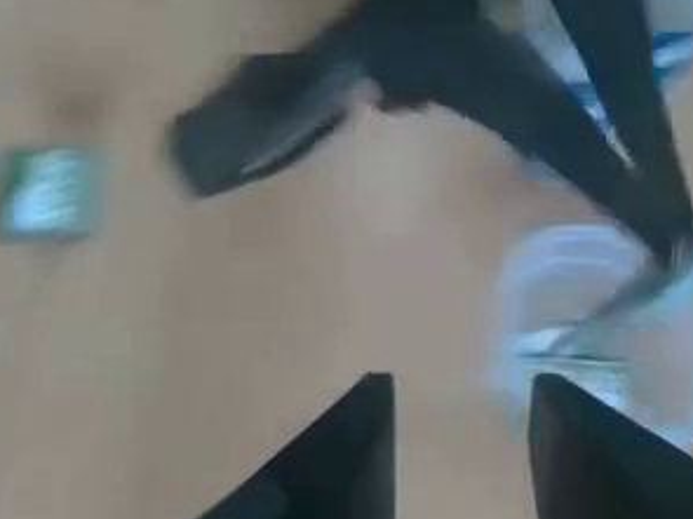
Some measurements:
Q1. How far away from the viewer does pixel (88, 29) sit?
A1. 43.3 centimetres.

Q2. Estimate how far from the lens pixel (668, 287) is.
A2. 18.1 centimetres.

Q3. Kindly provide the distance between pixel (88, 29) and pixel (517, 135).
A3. 32.7 centimetres.

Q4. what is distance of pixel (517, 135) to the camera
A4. 17.9 centimetres.

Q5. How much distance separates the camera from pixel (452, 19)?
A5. 17.2 centimetres.

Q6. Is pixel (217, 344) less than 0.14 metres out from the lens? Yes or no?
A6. No.

